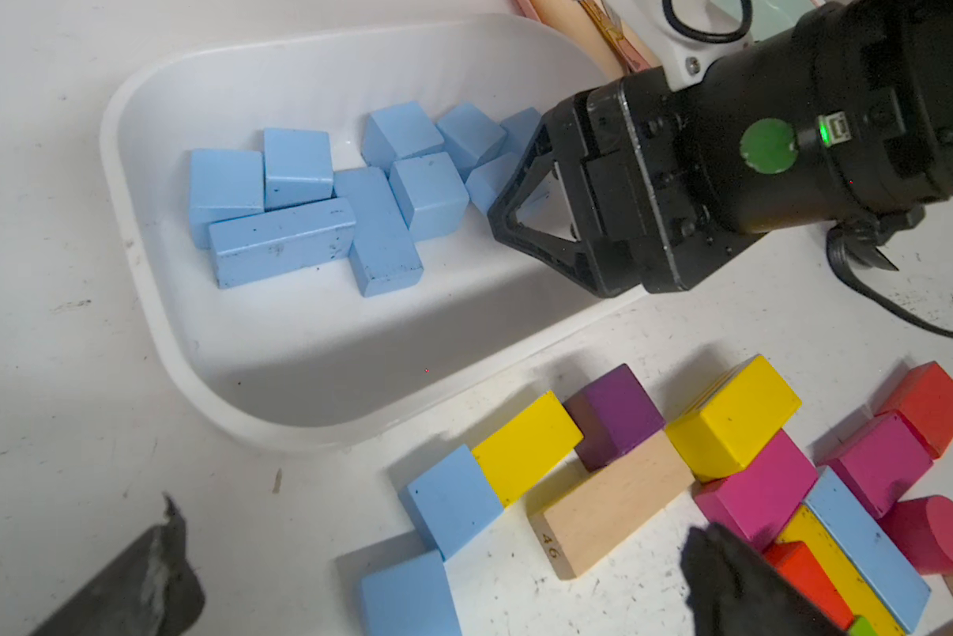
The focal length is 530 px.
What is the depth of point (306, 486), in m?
0.206
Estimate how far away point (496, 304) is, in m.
0.272
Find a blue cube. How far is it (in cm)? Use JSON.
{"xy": [412, 623], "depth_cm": 17.9}
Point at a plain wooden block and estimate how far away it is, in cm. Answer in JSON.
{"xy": [601, 511], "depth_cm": 21.8}
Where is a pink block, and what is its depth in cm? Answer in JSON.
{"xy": [748, 501], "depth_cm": 23.9}
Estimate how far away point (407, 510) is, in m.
0.206
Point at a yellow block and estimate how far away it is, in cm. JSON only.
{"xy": [533, 442], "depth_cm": 22.7}
